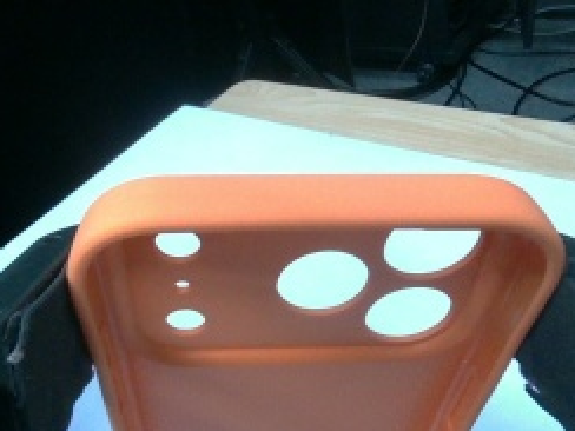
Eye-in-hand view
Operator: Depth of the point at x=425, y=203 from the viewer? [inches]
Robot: 3 in
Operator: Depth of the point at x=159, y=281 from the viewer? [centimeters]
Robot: 8 cm
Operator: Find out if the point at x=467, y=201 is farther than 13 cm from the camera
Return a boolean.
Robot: False
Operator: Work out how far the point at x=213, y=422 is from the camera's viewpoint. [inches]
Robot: 4 in
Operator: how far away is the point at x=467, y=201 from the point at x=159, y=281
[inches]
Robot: 2 in
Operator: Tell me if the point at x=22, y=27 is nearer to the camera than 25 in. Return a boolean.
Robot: False
